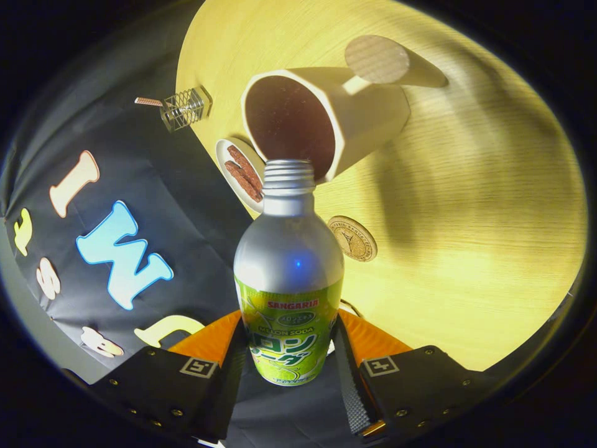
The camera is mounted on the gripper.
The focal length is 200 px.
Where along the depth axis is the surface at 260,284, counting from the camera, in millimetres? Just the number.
90
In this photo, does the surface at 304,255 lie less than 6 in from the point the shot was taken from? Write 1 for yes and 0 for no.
1
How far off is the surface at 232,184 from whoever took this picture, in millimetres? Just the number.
535
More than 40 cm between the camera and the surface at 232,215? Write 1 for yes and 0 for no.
1
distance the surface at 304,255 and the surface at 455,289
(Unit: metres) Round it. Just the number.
0.26
